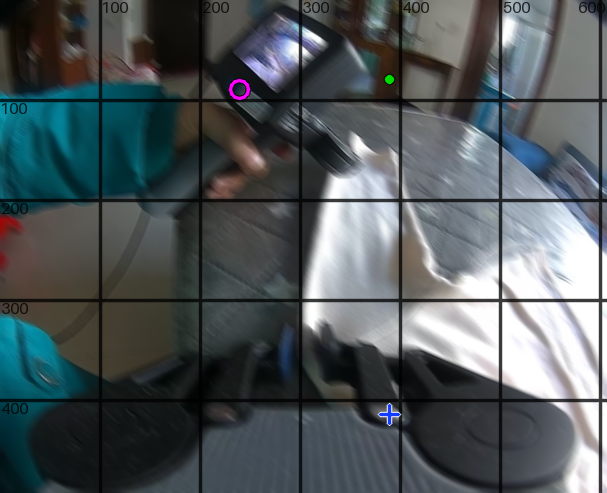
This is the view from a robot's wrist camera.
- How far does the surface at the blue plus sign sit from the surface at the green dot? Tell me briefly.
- Approximately 295.3 centimetres.
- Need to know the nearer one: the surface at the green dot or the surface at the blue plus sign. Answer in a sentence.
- The surface at the blue plus sign is closer.
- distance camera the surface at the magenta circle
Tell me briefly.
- Depth: 14.7 centimetres.
